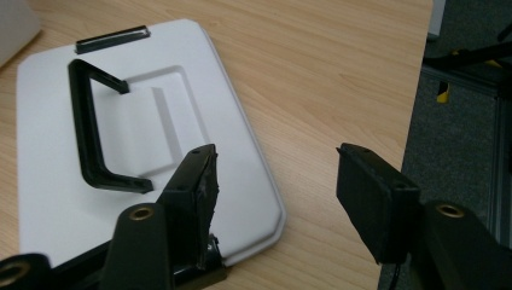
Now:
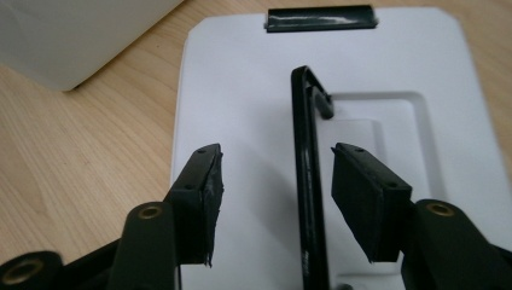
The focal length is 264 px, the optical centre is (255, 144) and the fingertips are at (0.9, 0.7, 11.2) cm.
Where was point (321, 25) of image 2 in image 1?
[113, 42]
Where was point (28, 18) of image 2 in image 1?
out of view
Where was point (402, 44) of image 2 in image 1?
[166, 41]
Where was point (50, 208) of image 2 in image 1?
out of view
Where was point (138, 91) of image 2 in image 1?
out of view
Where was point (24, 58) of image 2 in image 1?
out of view
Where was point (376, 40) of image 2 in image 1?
[150, 43]
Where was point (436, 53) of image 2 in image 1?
[187, 42]
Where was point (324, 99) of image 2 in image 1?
[111, 80]
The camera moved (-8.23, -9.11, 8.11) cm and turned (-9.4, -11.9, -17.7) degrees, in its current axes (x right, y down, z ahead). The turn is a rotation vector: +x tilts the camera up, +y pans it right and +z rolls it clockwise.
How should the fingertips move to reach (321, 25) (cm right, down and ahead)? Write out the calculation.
In image 1: (113, 42)
Lens distortion: small
With the camera's turn undone = (113, 42) rotated by (9.4, 11.9, 17.7) degrees = (211, -33)
Shift in x = 211 - 321 = -110 px
Pixels from centre = 211 - 255 = -44 px
Depth = (focal length × move right - pixels from centre × move ahead) / shift = (264 × (-8.23) - (-44) × 8.11) / (-110) = (-2172.72 - (-356.84)) / (-110) = -1815.88 / (-110) = 16.5 cm
Right of the camera = (x - centre x) × depth / focal length = (321 - 255) × 16.5 / 264 = 4.1 cm
Down from the camera = (y - centre y) × depth / focal length = (25 - 144) × 16.5 / 264 = -7.4 cm
From the fingertips = (right, down, depth) - fingertips = (4.1, -7.4, 16.5) - (0.9, 0.7, 11.2) = (3.2, -8.1, 5.3) cm
Between the fingers? no
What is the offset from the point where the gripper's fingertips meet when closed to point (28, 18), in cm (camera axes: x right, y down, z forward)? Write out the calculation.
In image 1: out of view, so can't triangulate
Depth by eye ≈ 13.1 cm
Right of the camera = (x - centre x) × depth / focal length = (28 - 255) × 13.1 / 264 = -11.3 cm
Down from the camera = (y - centre y) × depth / focal length = (18 - 144) × 13.1 / 264 = -6.3 cm
From the fingertips = (right, down, depth) - fingertips = (-11.3, -6.3, 13.1) - (0.9, 0.7, 11.2) = (-12.2, -7.0, 1.9) cm
Between the fingers? no
